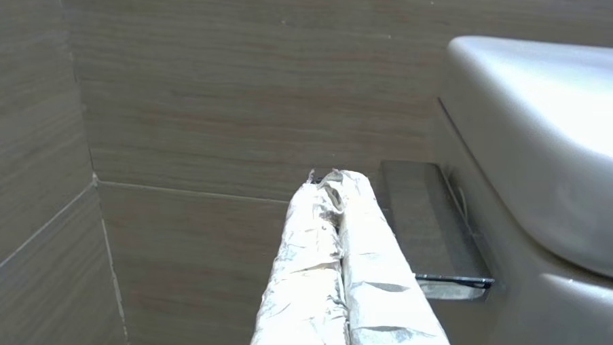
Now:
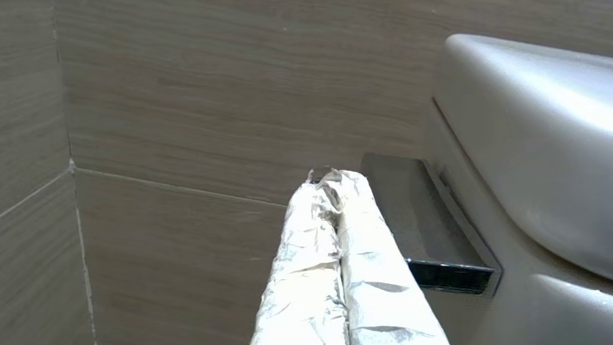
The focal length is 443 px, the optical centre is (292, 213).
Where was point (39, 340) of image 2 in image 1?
out of view
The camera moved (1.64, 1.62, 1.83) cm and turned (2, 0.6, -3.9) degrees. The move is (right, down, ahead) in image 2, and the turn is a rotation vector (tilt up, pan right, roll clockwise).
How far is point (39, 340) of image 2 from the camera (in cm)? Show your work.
Same point in image 1: out of view, so can't triangulate
Depth ≈ 51.0 cm
